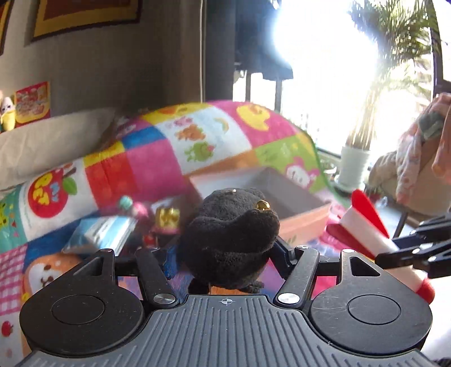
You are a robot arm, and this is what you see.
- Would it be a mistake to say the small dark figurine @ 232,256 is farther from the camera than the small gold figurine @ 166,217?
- yes
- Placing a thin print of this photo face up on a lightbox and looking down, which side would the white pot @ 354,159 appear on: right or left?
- right
